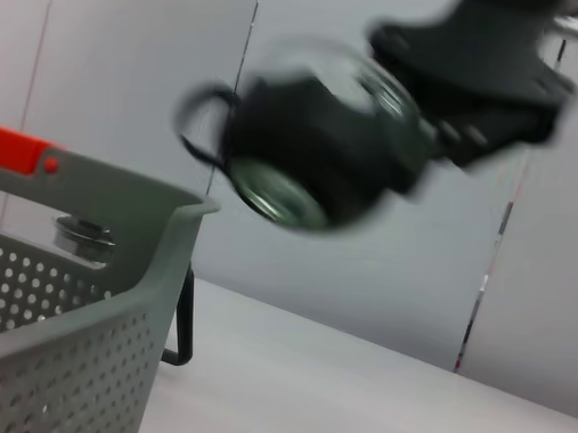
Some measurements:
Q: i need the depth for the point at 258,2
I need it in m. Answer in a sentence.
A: Looking through the camera, the point at 258,2 is about 0.934 metres away.
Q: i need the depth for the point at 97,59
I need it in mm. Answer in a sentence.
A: In camera coordinates, the point at 97,59 has a depth of 665 millimetres.
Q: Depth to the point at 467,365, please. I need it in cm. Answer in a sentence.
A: The camera sees the point at 467,365 at a depth of 90.6 centimetres.
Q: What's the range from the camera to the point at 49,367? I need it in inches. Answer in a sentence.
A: The point at 49,367 is at a depth of 9.8 inches.
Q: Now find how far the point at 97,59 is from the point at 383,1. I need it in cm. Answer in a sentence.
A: distance from the point at 383,1 to the point at 97,59 is roughly 40.4 centimetres
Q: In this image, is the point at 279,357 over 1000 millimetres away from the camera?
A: No.
